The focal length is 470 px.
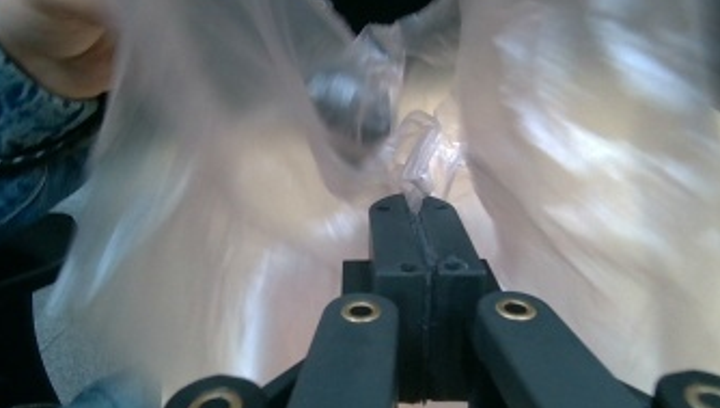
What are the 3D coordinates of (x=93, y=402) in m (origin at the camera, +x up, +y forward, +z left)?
(-0.163, 0.388, 0.218)

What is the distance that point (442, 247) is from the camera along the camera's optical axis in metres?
0.093

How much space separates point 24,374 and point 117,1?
16.70 inches

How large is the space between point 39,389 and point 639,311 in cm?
54.2

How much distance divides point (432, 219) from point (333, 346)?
5.6cm

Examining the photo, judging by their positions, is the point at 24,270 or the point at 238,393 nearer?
the point at 238,393

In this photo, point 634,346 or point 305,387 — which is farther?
point 634,346

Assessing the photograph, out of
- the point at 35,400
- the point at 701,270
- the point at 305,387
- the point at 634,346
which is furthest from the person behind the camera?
the point at 35,400

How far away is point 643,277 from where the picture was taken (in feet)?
1.145

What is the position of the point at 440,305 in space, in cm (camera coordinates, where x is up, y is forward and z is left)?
(-1.8, 8.3, -1.4)

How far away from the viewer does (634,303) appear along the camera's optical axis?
1.108ft

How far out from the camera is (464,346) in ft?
0.277

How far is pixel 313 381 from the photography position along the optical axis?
2.39 inches

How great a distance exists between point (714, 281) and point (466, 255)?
36.3cm

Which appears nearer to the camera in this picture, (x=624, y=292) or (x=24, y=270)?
(x=624, y=292)

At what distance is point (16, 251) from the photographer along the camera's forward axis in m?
0.394

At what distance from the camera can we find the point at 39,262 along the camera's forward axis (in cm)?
39.2

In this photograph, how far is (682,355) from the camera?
0.312 metres

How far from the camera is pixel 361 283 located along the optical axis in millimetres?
94

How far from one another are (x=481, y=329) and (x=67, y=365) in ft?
3.966

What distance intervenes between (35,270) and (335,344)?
41.6 centimetres

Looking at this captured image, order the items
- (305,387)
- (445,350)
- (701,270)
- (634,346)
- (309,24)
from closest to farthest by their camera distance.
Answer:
(305,387)
(445,350)
(309,24)
(634,346)
(701,270)

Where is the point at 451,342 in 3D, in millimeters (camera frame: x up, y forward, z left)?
(-25, 85, -17)
